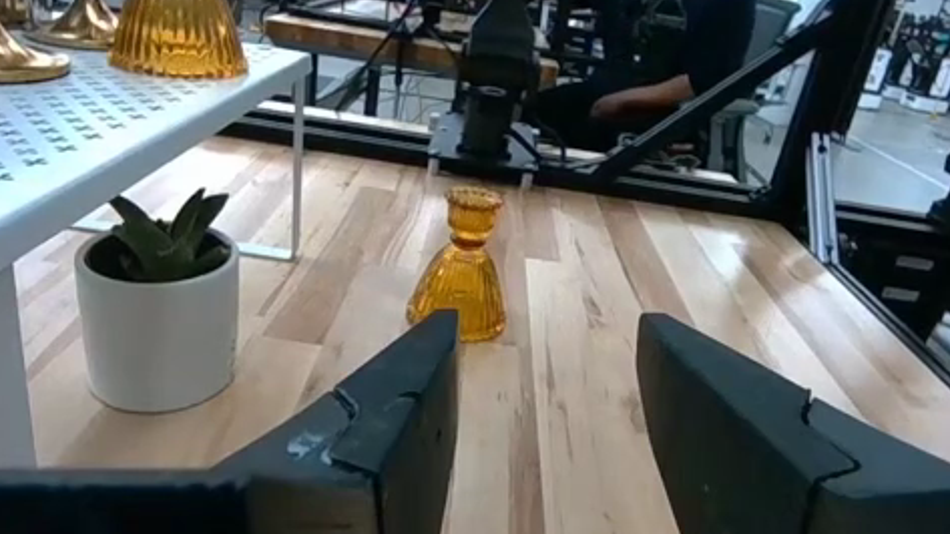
Input: Camera's-eye view: which sideways move, right or left, would risk hitting the small potted plant located at (x=155, y=265)?
[A] right
[B] left
Output: [B] left
Input: If a spotlight crossed the photo starting at the right edge, would it light the small potted plant located at (x=155, y=265) after or before lighting the centre?
[A] before
[B] after
Output: [B] after
